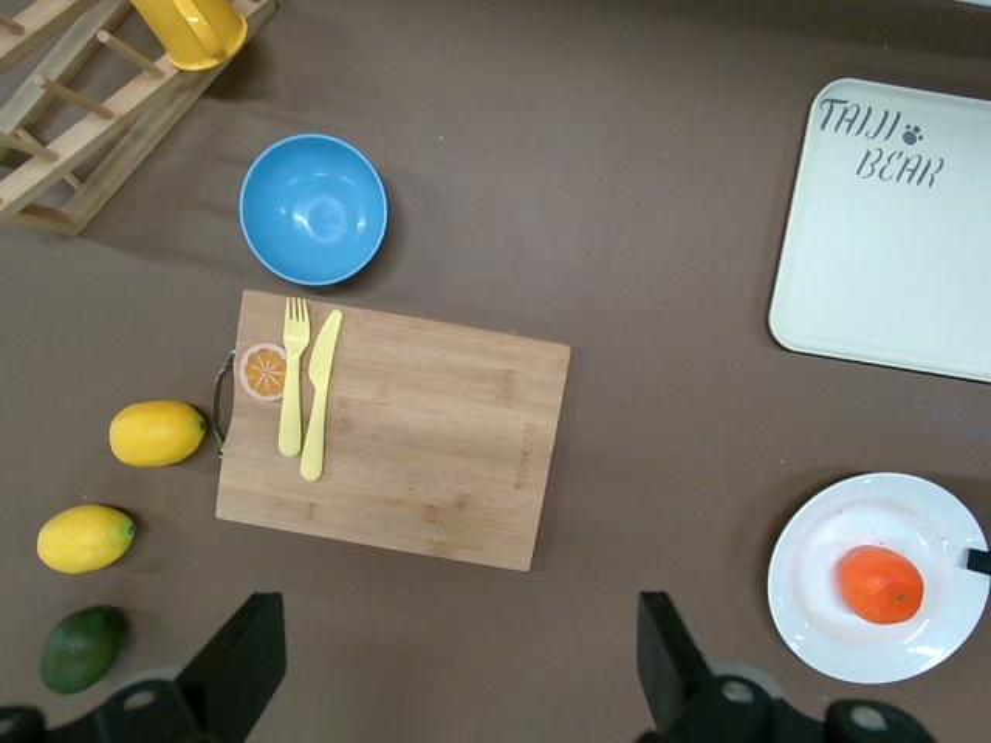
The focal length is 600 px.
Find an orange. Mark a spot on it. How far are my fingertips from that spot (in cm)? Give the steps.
Where the fingertips would meet: at (462, 604), depth ≈ 16.4 cm
Orange: at (883, 587), depth ≈ 57.6 cm
Ahead = object depth - fingertip depth = 57.6 - 16.4 = 41.2 cm
Right of the fingertips ≈ 38.1 cm
Down from the fingertips ≈ 14.1 cm
Straight-line distance = sqrt(ahead^2 + right^2 + down^2) = sqrt(41.2^2 + 38.1^2 + 14.1^2) = 57.9 cm
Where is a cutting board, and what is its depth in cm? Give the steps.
Location: (442, 410)
Opposite edges: (232, 403), (550, 459)
Span in pixels = sqrt((550 - 232)^2 + (459 - 403)^2) = 323 px
Actual span ≈ 32.5 cm
Depth = focal length * actual span / span in pixels = 600 * 32.5 / 323 = 60.4 cm
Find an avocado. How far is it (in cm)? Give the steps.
Location: (81, 650)
Opposite edges: (55, 626), (108, 669)
Span in pixels = sqrt((108 - 55)^2 + (669 - 626)^2) = 68 px
Actual span ≈ 6.7 cm
Depth = focal length * actual span / span in pixels = 600 * 6.7 / 68 = 59.1 cm
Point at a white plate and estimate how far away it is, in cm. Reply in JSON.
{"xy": [906, 514], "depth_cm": 61.8}
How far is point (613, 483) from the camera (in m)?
0.623
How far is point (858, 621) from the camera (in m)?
0.633
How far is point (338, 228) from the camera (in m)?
0.586
